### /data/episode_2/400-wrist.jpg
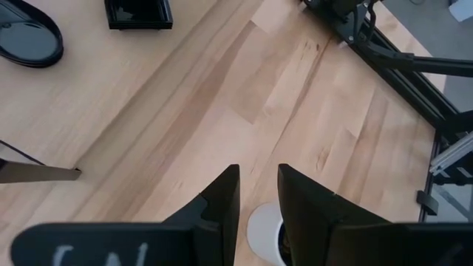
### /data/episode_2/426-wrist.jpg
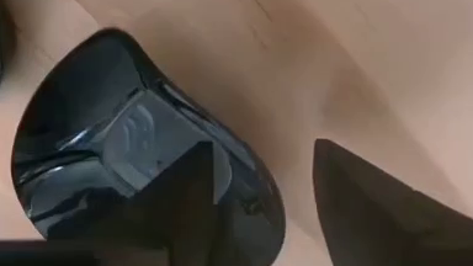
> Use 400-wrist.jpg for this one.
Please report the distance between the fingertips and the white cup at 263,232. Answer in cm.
18.8 centimeters
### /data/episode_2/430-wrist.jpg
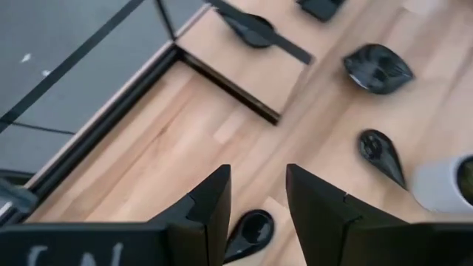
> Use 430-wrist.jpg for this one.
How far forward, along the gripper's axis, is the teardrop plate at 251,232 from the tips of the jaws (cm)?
15.7 centimeters
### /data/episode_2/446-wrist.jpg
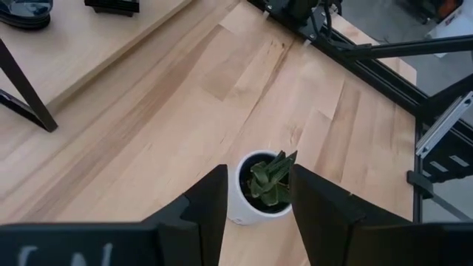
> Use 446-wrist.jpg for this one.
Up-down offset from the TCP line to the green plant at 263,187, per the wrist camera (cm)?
7.9 centimeters down
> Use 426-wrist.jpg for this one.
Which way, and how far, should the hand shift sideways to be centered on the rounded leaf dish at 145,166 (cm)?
3.3 centimeters to the left
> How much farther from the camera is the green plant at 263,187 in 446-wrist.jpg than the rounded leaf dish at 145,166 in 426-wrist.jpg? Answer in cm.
14.1 centimeters
